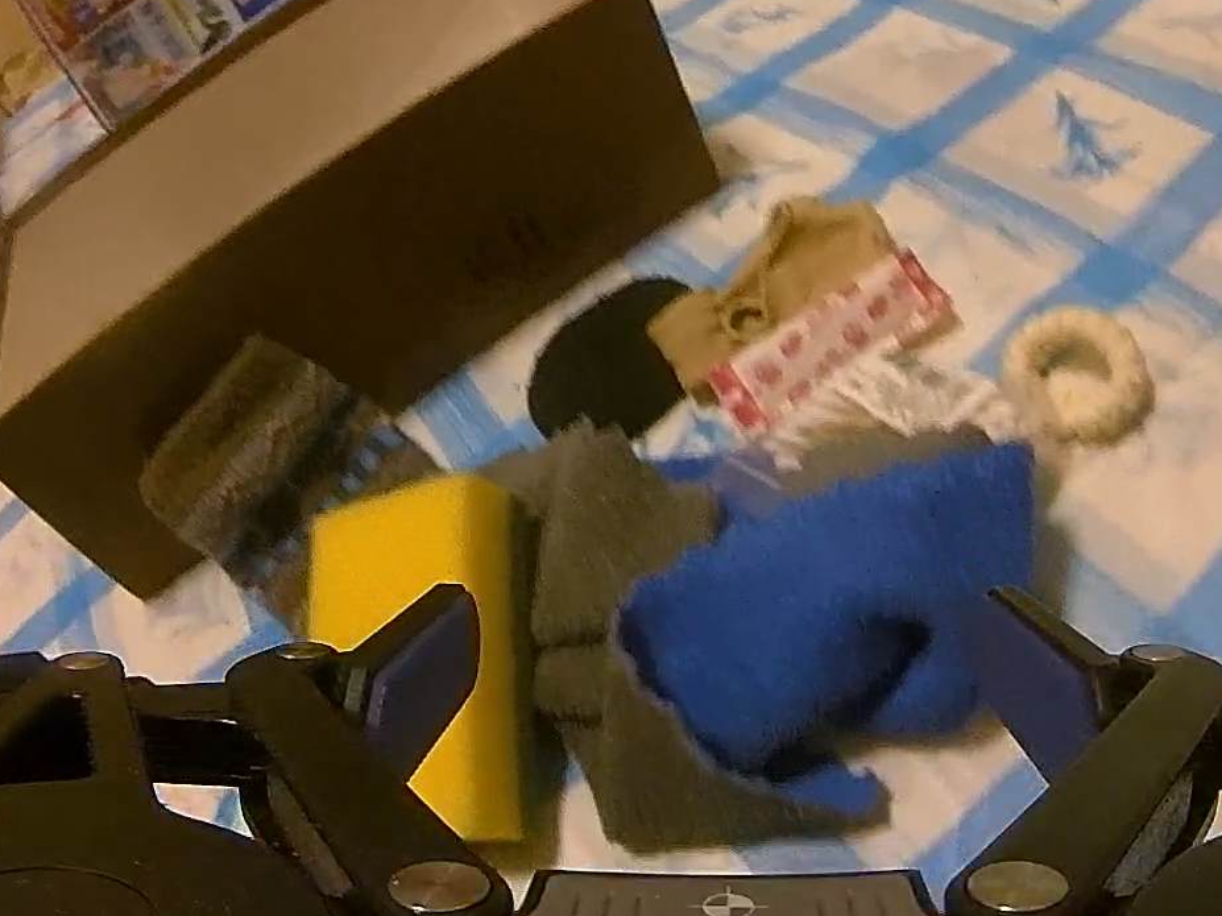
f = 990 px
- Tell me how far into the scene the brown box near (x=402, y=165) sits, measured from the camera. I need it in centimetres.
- 36.5 cm
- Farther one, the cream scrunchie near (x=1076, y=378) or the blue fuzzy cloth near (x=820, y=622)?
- the cream scrunchie
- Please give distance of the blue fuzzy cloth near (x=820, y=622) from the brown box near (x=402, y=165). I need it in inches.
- 9.5 in
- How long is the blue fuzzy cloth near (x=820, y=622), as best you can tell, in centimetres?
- 10.5 cm
